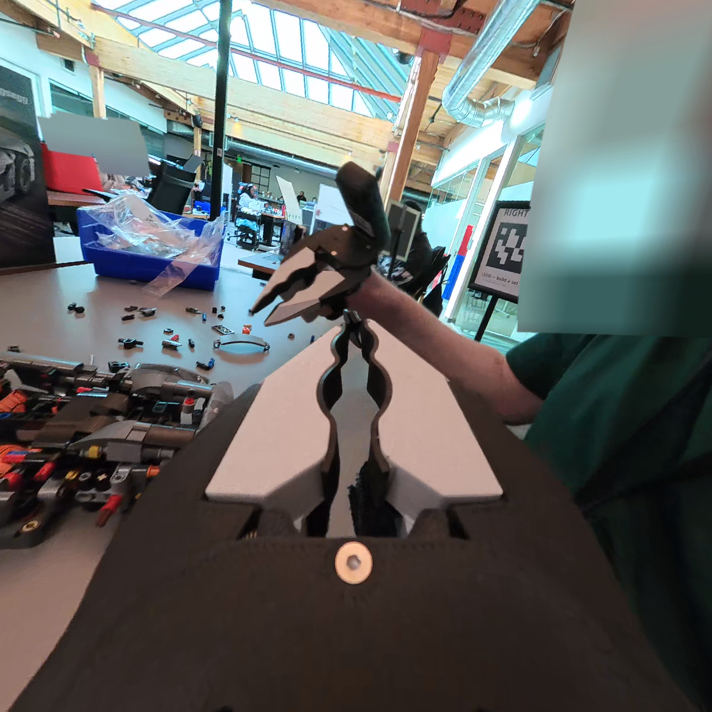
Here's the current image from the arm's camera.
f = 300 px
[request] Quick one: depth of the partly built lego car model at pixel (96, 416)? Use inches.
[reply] approx. 7.4in
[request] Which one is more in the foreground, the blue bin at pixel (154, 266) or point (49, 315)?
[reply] point (49, 315)
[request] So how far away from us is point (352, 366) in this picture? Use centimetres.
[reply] approx. 44.0cm
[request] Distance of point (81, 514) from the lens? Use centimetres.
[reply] approx. 17.2cm
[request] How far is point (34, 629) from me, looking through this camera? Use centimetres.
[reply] approx. 12.7cm
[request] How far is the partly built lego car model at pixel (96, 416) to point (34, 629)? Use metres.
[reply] approx. 0.102m
